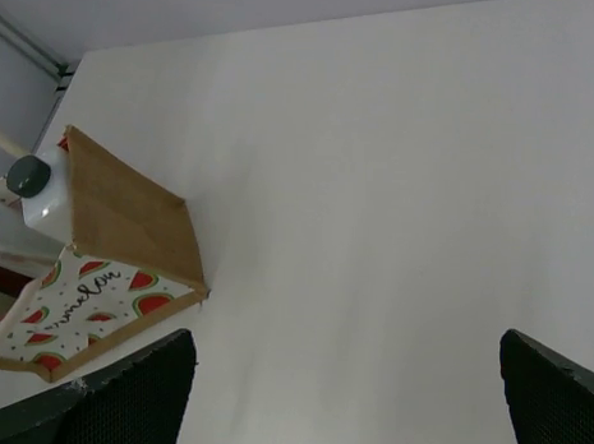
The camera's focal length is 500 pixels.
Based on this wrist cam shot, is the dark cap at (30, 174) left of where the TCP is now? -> Yes
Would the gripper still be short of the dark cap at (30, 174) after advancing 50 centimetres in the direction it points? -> No
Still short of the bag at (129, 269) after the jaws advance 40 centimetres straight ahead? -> No
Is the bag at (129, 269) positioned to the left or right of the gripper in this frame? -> left
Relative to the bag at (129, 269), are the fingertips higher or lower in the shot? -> Lower
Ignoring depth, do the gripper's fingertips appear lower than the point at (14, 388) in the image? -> No
